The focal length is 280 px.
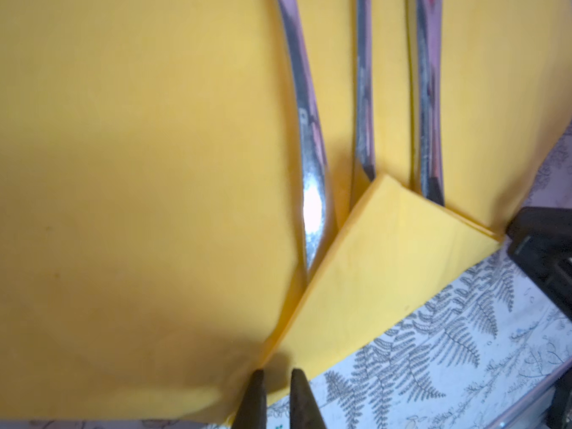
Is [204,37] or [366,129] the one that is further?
[366,129]

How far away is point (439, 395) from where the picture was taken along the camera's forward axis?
0.160 m

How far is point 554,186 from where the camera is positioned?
15.9 cm

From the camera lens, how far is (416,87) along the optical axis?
0.092 metres

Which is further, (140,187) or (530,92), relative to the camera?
(530,92)

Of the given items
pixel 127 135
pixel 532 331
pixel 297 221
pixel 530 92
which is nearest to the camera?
pixel 127 135

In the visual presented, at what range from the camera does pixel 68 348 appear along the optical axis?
0.205 ft

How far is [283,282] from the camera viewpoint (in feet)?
0.283

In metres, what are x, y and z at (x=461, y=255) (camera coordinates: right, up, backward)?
(0.070, -0.016, -0.115)

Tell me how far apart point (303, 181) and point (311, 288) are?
0.030 m

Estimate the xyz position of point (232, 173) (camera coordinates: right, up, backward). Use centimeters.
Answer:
(-1.4, 0.9, -7.1)

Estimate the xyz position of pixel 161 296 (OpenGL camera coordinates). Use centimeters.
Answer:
(-3.2, -2.0, -7.1)

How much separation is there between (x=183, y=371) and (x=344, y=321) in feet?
0.173

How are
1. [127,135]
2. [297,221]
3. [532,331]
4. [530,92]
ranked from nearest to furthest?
[127,135] → [297,221] → [530,92] → [532,331]

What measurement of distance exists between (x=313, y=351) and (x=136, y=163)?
77 millimetres

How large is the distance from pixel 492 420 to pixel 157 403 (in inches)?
9.59

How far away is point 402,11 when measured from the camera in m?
0.083

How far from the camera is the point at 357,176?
0.089 meters

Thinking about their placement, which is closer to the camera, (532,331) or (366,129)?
(366,129)

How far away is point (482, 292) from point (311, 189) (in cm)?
13.1

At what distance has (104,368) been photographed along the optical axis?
0.221 ft

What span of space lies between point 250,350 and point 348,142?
2.61 inches

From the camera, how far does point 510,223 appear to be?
0.456ft
